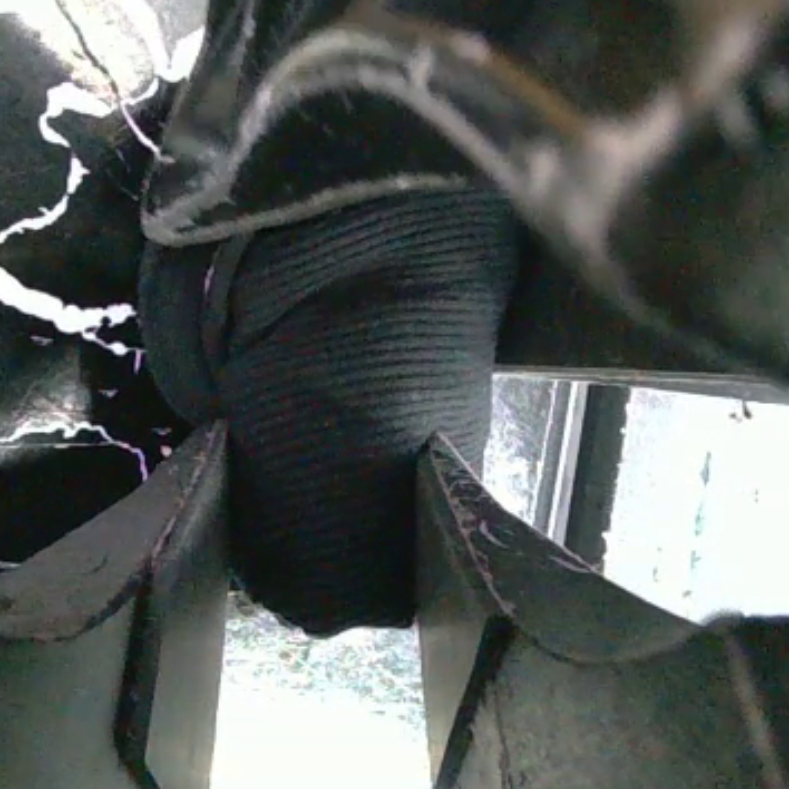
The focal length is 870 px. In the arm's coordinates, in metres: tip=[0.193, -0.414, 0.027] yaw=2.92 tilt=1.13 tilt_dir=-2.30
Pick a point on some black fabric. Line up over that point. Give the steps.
Black fabric: at (344, 348)
Going straight down, the gripper lands at: (250, 446)
Offset right in the image ≈ -0.011 m, ignoring height (the point only appears right of the landing spot because of the viewpoint)
Offset up in the image ≈ 0.018 m
Image right, in the arm's axes = (cos(yaw), sin(yaw)) = (cos(2.92), sin(2.92)) = (-0.976, 0.220)
Image up, in the arm's axes = (-sin(yaw), cos(yaw)) = (-0.220, -0.976)
Move = offset right · image right + offset up · image up = -0.011 · (-0.976, 0.220) + 0.018 · (-0.220, -0.976) = (0.007, -0.020) m
Goal = tip + move = (0.193, -0.414) + (0.007, -0.020) = (0.200, -0.434) m
Length of the move = √(0.007² + (-0.020)²) = 0.021 m
Already lined up (within 0.02 m)? 0.021 ≥ 0.02, so no
